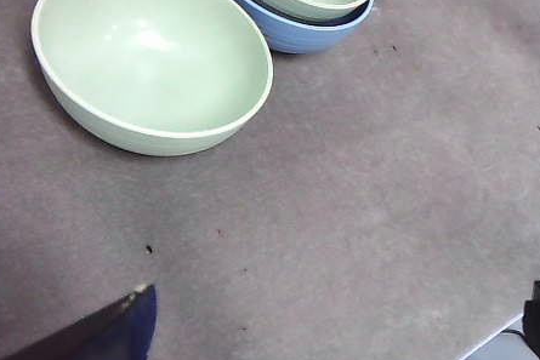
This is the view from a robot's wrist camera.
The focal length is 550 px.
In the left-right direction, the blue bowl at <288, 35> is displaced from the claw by 0.041 m left.
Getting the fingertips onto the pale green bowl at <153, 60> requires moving 0.132 m left, 0.023 m up and 0.276 m forward.
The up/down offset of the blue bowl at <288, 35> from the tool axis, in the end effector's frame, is 0.037 m up.
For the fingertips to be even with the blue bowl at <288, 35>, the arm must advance 0.302 m.
